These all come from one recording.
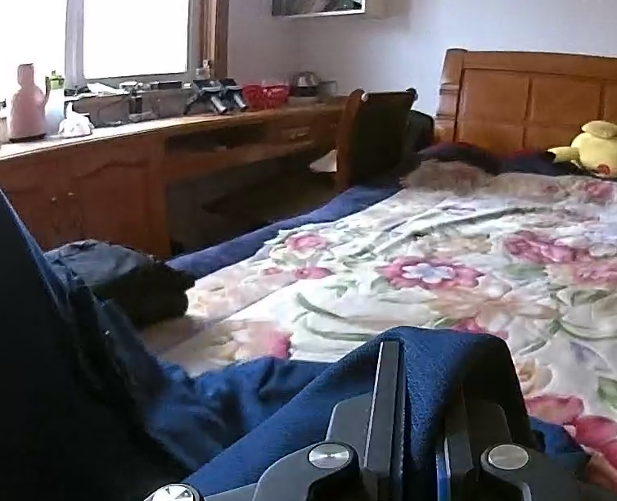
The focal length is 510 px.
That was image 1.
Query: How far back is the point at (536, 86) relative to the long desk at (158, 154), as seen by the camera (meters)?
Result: 0.32 m
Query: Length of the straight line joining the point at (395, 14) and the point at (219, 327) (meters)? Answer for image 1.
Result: 1.85 m
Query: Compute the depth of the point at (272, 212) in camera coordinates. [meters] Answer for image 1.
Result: 1.60 m
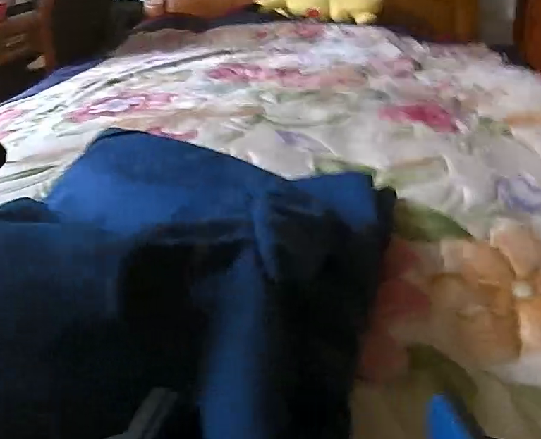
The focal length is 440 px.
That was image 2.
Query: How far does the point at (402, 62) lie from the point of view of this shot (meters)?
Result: 1.06 m
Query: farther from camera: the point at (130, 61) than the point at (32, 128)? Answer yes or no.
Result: yes
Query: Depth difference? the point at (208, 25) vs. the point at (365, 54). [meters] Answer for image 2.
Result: 0.30 m
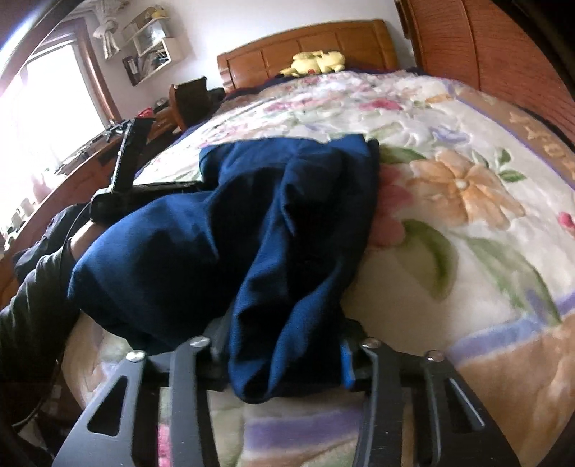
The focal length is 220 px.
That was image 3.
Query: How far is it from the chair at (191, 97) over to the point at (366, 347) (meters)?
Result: 1.53 m
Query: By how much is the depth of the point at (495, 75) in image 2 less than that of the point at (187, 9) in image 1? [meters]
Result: 1.15 m
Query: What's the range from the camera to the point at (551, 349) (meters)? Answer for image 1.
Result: 0.65 m
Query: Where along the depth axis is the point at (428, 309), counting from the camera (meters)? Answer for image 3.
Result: 0.11 m
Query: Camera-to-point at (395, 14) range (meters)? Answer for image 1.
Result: 2.10 m
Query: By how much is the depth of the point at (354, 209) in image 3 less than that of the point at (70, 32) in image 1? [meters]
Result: 1.41 m
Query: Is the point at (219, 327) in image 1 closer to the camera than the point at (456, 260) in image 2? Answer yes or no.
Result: no
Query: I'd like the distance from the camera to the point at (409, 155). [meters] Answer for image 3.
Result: 0.24 m
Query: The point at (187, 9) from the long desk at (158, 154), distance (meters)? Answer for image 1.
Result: 0.90 m
